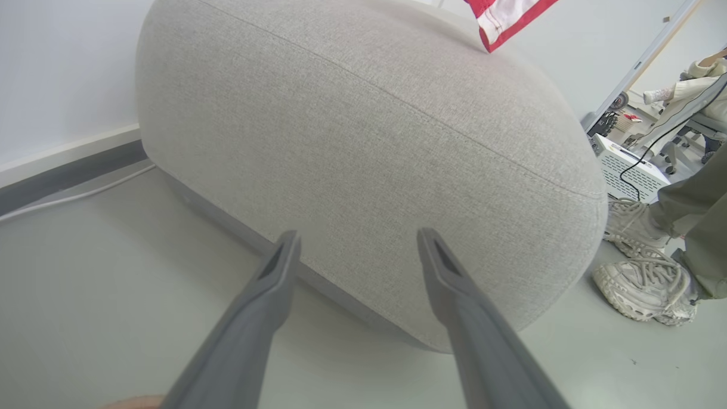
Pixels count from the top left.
- What distance separates the spot at (652, 232) from the camera?
- 786 millimetres
- How much distance separates the camera from the spot at (112, 29)?
- 403 millimetres
- Where along the depth axis is the spot at (316, 246), counting from the camera?
- 321 millimetres
- Distance of the spot at (316, 246) relative to the spot at (630, 275)?
- 764 millimetres
